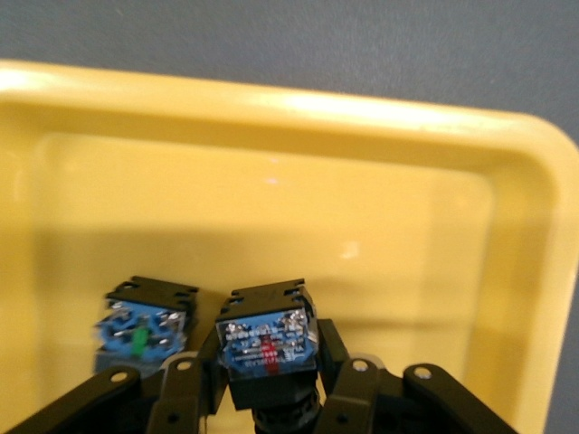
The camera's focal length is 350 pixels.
Pixel (46,316) sits 0.169 m from the camera.
The black-bodied button seen at (269,344) sits 0.125 m from the camera.
Pixel (560,340) sits 0.155 m from the camera.
Pixel (542,169) sits 0.146 m from the camera.
Pixel (492,25) sits 0.159 m from the camera.
